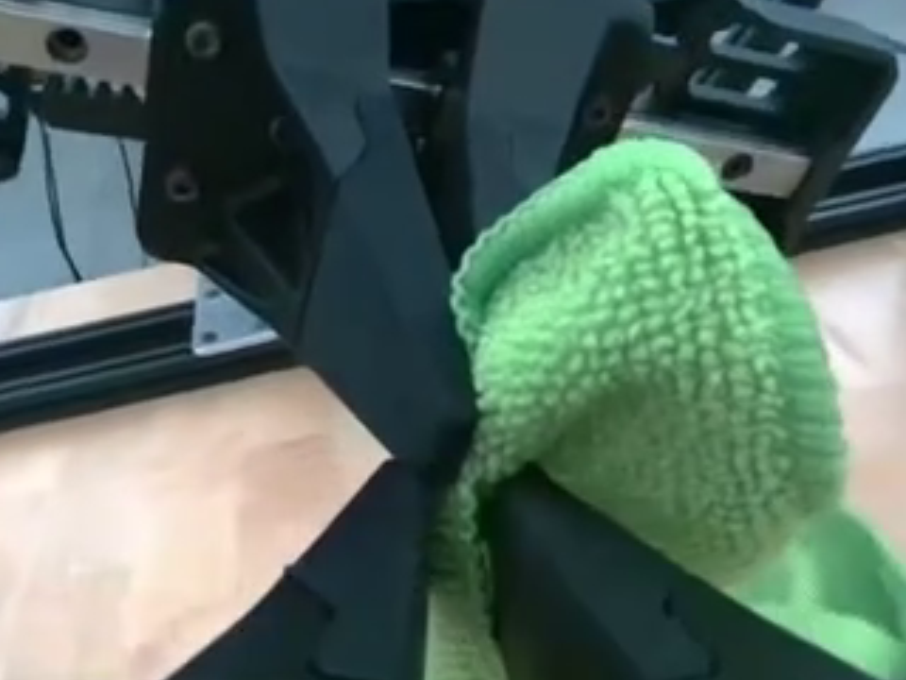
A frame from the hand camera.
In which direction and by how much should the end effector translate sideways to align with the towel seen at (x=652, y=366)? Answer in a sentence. The TCP must translate sideways to align with the towel seen at (x=652, y=366), by 16 mm to the right.
